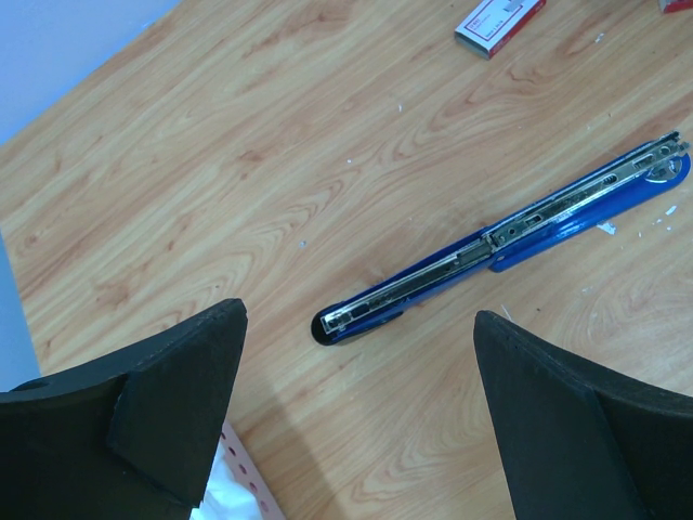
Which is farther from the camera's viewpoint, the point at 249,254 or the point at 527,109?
the point at 249,254

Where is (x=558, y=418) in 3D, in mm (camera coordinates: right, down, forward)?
(42, 32, 87)

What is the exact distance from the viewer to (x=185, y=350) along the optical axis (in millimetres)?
101

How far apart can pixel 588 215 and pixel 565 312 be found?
7.0cm

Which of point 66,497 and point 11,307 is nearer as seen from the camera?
point 66,497

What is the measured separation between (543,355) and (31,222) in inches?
21.40

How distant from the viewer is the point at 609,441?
0.07 metres

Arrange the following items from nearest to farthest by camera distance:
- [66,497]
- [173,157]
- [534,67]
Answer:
[66,497] → [534,67] → [173,157]

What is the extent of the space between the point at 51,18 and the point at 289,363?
0.44 meters

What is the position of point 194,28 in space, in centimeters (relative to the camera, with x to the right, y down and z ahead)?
(-17.7, -26.1, 46.5)

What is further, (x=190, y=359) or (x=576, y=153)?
(x=576, y=153)

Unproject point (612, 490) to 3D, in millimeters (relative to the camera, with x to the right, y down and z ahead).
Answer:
(44, 38, 70)

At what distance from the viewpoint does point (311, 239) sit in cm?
36.2

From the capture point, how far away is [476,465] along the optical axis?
0.935ft

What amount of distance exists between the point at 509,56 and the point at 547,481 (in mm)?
353

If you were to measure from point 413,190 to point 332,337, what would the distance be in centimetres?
13.6

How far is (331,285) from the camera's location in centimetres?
34.6

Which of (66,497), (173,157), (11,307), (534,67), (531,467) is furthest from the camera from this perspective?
(11,307)

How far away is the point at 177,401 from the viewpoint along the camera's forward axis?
0.319 feet

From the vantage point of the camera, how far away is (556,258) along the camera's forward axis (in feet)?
0.99

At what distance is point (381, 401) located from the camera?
0.31m

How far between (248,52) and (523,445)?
0.45 meters

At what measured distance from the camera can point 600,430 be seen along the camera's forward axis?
72mm
